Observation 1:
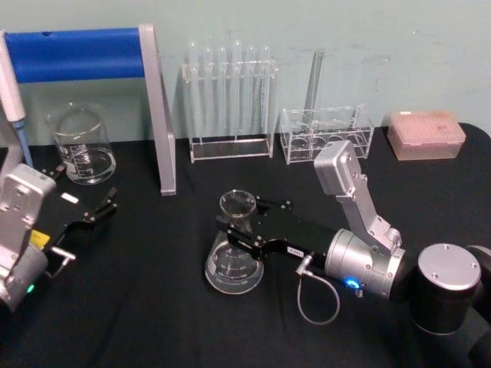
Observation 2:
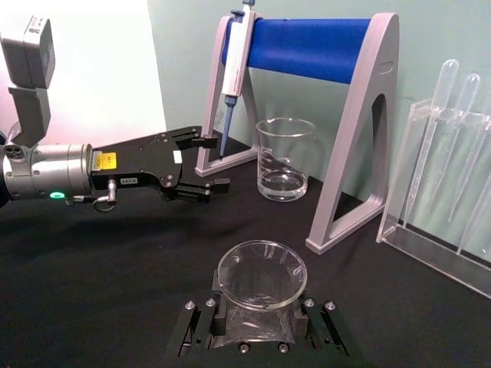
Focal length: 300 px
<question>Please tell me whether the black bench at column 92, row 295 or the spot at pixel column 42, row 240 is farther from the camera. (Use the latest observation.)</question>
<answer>spot at pixel column 42, row 240</answer>
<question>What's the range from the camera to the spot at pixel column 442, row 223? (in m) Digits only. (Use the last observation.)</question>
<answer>0.402</answer>
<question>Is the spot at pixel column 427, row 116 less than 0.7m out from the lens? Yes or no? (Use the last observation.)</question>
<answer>yes</answer>
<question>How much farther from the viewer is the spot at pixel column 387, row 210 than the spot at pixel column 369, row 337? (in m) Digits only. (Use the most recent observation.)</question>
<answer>0.097</answer>
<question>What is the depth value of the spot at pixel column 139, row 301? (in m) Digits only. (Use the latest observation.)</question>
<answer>0.326</answer>
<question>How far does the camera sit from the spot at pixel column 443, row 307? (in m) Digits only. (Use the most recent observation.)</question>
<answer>0.314</answer>
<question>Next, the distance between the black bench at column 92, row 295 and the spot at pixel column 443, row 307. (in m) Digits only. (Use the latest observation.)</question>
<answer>0.379</answer>
